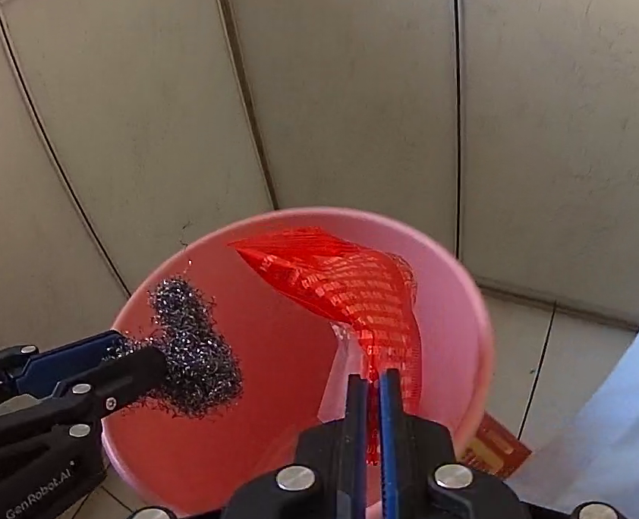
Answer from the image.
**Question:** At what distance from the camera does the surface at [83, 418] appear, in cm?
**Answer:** about 13.3cm

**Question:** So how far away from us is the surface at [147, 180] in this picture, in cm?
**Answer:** about 65.2cm

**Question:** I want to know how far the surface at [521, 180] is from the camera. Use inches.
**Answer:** about 24.7in

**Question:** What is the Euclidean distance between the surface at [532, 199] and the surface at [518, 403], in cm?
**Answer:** about 32.8cm

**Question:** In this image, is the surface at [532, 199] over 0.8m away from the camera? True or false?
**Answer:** false

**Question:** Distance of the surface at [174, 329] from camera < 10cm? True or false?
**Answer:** false

